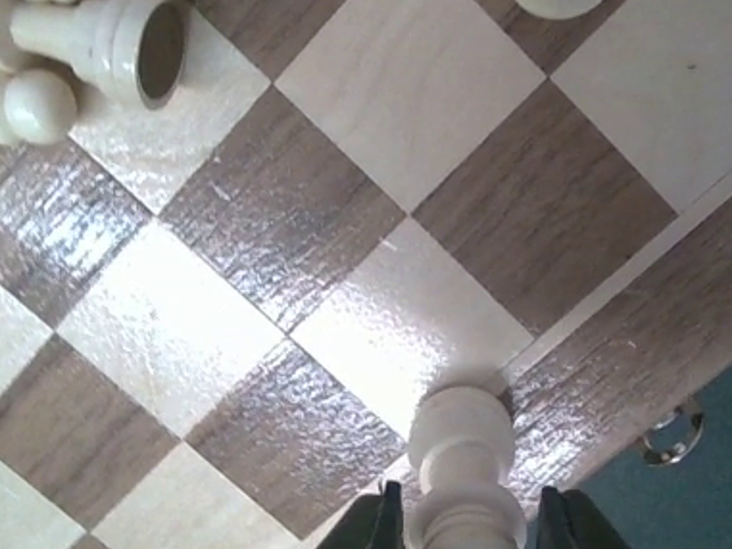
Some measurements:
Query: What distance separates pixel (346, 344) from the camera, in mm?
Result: 131 millimeters.
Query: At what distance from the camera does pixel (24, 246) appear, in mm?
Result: 137 millimeters.
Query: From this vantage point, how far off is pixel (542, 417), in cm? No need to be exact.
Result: 13 centimeters.
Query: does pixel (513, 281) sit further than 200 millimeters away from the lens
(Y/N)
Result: N.
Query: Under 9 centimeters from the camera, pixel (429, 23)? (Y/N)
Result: N.
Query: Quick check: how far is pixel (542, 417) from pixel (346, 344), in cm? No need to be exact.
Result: 4 centimeters.
